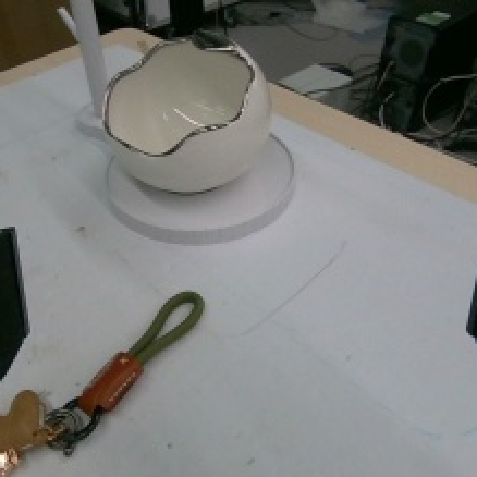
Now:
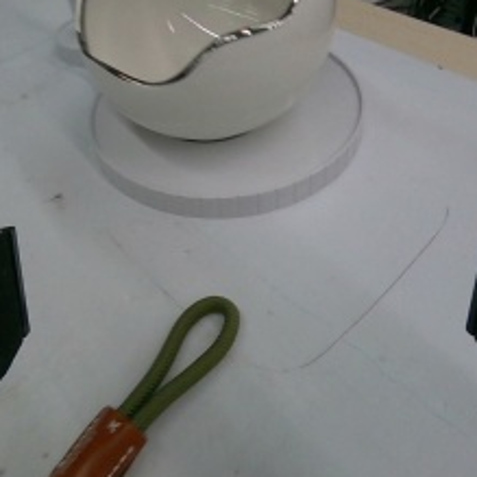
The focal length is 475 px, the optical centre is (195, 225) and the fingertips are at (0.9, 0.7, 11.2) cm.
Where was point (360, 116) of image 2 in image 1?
[291, 180]
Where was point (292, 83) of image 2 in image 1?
[245, 157]
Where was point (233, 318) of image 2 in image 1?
[200, 305]
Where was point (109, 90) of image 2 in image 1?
[122, 157]
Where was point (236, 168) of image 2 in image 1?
[206, 212]
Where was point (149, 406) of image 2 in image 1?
[146, 351]
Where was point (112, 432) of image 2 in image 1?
[122, 364]
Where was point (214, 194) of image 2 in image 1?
[190, 228]
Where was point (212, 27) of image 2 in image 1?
[193, 117]
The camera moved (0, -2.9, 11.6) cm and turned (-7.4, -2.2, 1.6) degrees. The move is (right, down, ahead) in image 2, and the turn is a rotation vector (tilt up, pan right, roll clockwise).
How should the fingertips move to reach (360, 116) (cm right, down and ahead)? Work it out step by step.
Same point in image 1: (291, 180)
Lens distortion: small
Without the rotation = (291, 180) rotated by (7.4, 2.2, -1.6) degrees = (310, 113)
Shift in x = 310 - 360 = -50 px
Pixels from centre = 310 - 195 = 115 px
Depth = (focal length × move right - pixels from centre × move ahead) / shift = (475 × 0 - 115 × 11.6) / (-50) = (0 - 1334) / (-50) = -1334 / (-50) = 26.7 cm
Right of the camera = (x - centre x) × depth / focal length = (360 - 195) × 26.7 / 475 = 9.3 cm
Down from the camera = (y - centre y) × depth / focal length = (116 - 225) × 26.7 / 475 = -6.1 cm
Offset = (right, down, depth) - fingertips = (9.3, -6.1, 26.7) - (0.9, 0.7, 11.2) = (8.4, -6.8, 15.5) cm
Is that point where the fingertips would close? no
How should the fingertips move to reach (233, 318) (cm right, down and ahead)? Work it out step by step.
Same point in image 1: (200, 305)
Lens distortion: small
Without the rotation = (200, 305) rotated by (7.4, 2.2, -1.6) degrees = (219, 243)
Shift in y = 243 - 318 = -75 px
Pixels from centre = 243 - 225 = 18 px
Depth = (focal length × move down - pixels from centre × move ahead) / shift = (475 × (-2.9) - 18 × 11.6) / (-75) = (-1377.5 - 208.8) / (-75) = -1586.3 / (-75) = 21.2 cm
Right of the camera = (x - centre x) × depth / focal length = (233 - 195) × 21.2 / 475 = 1.7 cm
Down from the camera = (y - centre y) × depth / focal length = (318 - 225) × 21.2 / 475 = 4.2 cm
Offset = (right, down, depth) - fingertips = (1.7, 4.2, 21.2) - (0.9, 0.7, 11.2) = (0.8, 3.5, 10.0) cm
Is that point where the fingertips would close? no
